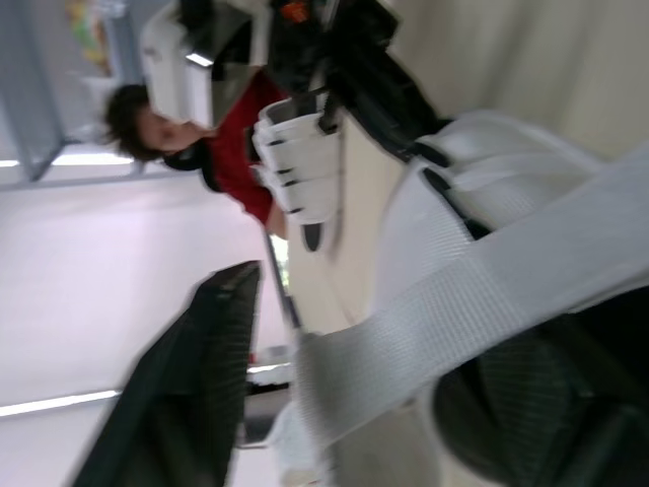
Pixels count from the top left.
Estimate how far from the lens the flopped strap @ (455, 326) is. Round it. Reply in plain English.
Roughly 8 cm.

Estimate the camera's range to the spot at (423, 97). Round it. Reply in plain English.
18 cm, roughly.

Tell me the distance between the camera and the spot at (583, 89). Round it. Reply in plain English.
It's about 13 cm away.

